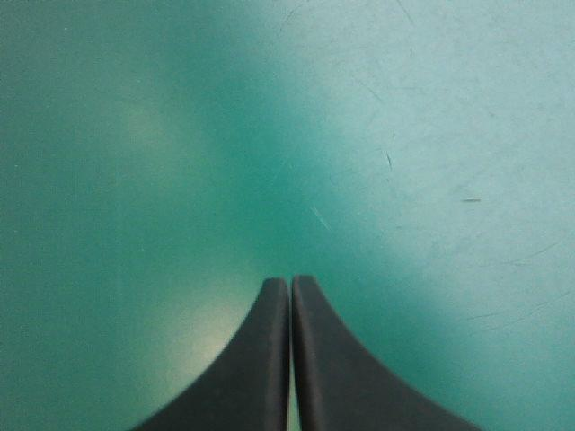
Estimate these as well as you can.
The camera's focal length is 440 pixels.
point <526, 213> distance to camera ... 10 in
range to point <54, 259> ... 12 in
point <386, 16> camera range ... 11 in
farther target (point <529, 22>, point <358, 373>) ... point <529, 22>
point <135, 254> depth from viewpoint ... 12 in
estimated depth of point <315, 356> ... 3 in
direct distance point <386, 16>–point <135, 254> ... 9 in
